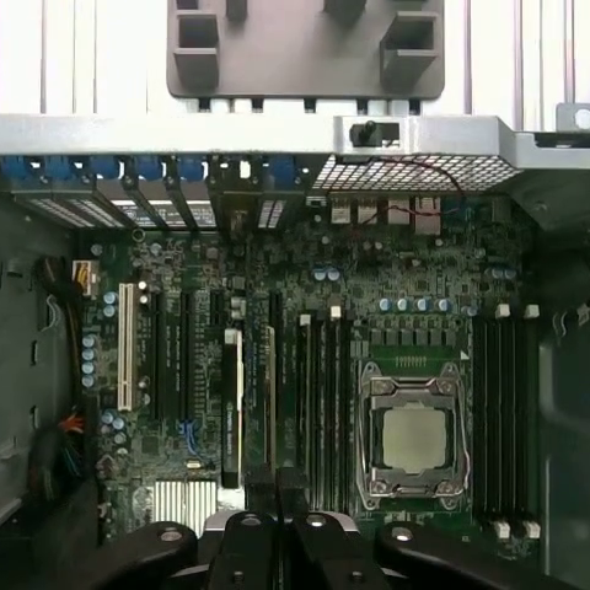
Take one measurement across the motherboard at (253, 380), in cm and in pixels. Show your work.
Real size: about 31.6 cm
Edge pixels: (83, 382), (536, 377)
Apparent size = sqrt((536 - 83)^2 + (382 - 377)^2) = 453 px
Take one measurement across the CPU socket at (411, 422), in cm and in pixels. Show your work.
Real size: about 8.2 cm
Edge pixels: (410, 378), (413, 497)
Apparent size = sqrt((413 - 410)^2 + (497 - 378)^2) = 119 px
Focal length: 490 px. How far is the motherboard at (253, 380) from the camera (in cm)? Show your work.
Depth = focal length * real size / apparent size = 490 * 31.6 / 453 = 34.2 cm
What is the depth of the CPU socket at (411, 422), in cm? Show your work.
Depth = focal length * real size / apparent size = 490 * 8.2 / 119 = 33.8 cm
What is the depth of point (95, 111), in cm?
36.4
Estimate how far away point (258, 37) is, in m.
0.360
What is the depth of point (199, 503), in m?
0.329
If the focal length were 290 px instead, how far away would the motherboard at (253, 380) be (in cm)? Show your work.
Depth = focal length * real size / apparent size = 290 * 31.6 / 453 = 20.2 cm
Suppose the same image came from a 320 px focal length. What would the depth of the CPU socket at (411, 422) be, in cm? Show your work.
Depth = focal length * real size / apparent size = 320 * 8.2 / 119 = 22.1 cm
